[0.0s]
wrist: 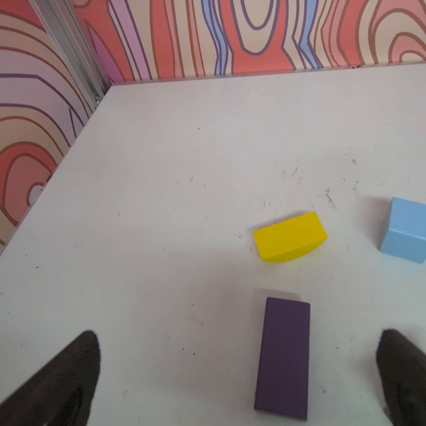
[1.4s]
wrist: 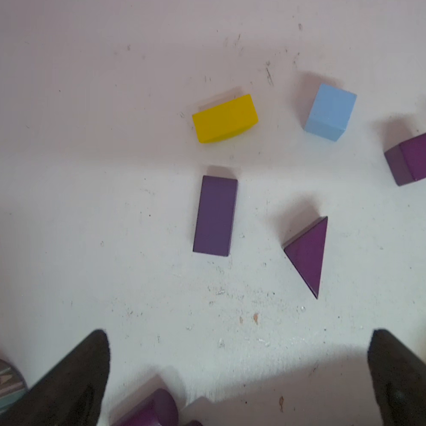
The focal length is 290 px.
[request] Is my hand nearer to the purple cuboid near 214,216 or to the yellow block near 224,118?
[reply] the purple cuboid
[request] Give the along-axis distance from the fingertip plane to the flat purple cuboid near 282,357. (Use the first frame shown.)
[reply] 5.0 cm
